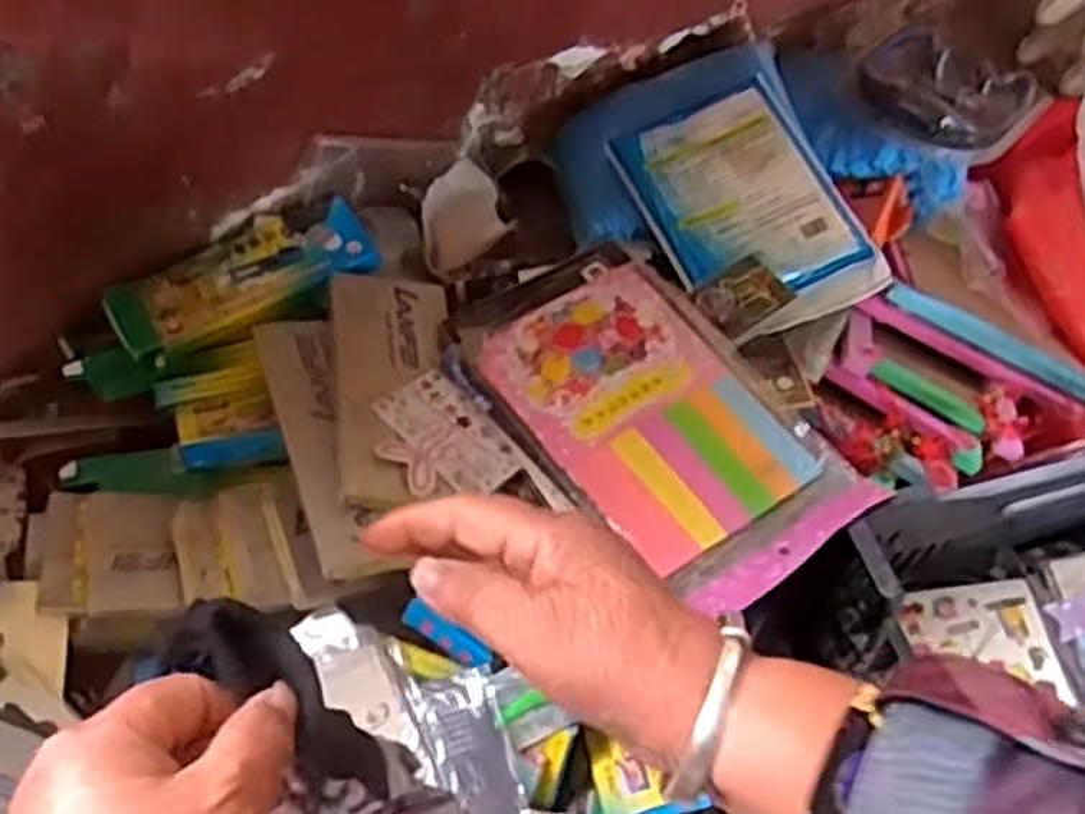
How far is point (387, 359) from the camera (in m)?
0.754
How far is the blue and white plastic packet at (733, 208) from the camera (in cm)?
86.0
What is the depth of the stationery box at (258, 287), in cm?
83.0
